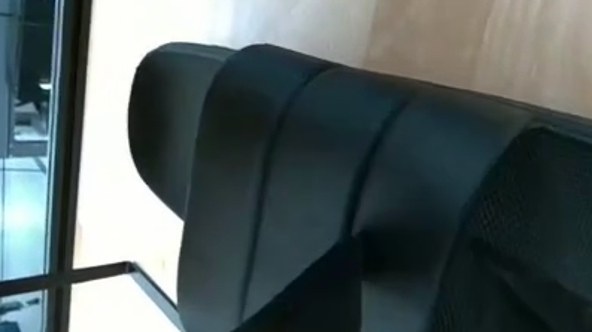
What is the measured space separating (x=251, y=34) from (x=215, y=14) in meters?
0.04

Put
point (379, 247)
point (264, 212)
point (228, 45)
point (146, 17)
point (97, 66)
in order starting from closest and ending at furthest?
1. point (379, 247)
2. point (264, 212)
3. point (228, 45)
4. point (146, 17)
5. point (97, 66)

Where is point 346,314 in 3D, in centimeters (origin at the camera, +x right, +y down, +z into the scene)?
(0.9, 2.5, 7.9)

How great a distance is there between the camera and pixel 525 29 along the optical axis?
127mm

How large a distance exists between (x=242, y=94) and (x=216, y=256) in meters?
0.05

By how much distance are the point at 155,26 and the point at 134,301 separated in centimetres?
18.6

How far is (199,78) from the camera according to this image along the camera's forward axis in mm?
196

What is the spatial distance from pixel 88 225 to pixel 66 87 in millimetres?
117

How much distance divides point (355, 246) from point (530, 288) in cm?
3.7

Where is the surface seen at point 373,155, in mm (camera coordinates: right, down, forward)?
(17, -2, 103)

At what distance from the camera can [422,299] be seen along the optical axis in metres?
0.10

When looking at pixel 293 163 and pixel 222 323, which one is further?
pixel 222 323

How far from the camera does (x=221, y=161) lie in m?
0.14

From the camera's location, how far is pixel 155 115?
0.22m

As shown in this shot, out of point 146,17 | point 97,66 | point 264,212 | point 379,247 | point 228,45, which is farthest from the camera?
point 97,66

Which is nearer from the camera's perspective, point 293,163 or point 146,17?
point 293,163

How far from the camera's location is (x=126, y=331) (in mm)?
365

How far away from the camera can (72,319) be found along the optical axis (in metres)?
0.47

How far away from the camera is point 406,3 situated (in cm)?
15.9

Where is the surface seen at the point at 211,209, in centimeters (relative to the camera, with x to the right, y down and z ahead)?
(-2.4, 1.3, 14.6)

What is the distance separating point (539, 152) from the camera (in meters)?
0.11

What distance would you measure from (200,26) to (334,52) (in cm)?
10.8

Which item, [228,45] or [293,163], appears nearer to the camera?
[293,163]
